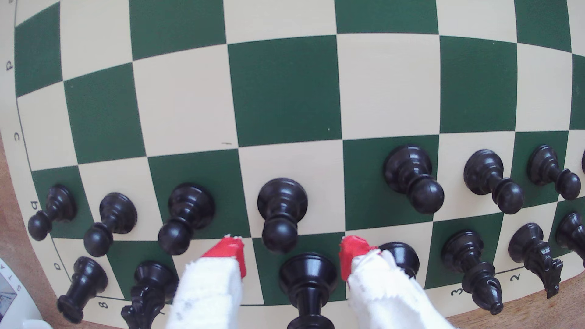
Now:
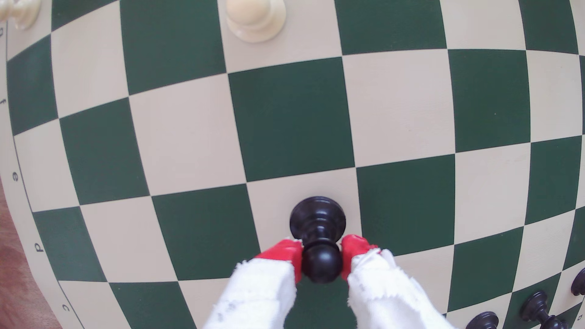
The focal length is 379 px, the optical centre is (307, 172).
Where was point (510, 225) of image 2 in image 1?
[500, 36]
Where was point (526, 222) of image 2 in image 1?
[519, 41]
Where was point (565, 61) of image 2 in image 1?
out of view
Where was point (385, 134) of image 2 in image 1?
out of view
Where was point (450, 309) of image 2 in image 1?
[443, 129]
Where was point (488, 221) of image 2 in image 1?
[475, 22]
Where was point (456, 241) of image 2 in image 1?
[442, 34]
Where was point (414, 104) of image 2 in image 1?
out of view
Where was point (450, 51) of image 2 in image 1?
out of view
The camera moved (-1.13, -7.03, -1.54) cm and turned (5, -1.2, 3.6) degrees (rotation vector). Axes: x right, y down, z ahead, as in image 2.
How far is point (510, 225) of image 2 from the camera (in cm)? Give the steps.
Same point in image 1: (500, 36)
Lens distortion: too large to triangulate
Estimated depth ≈ 13.7 cm
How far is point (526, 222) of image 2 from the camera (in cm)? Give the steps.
Same point in image 1: (519, 41)
Lens distortion: too large to triangulate
Estimated depth ≈ 13.7 cm
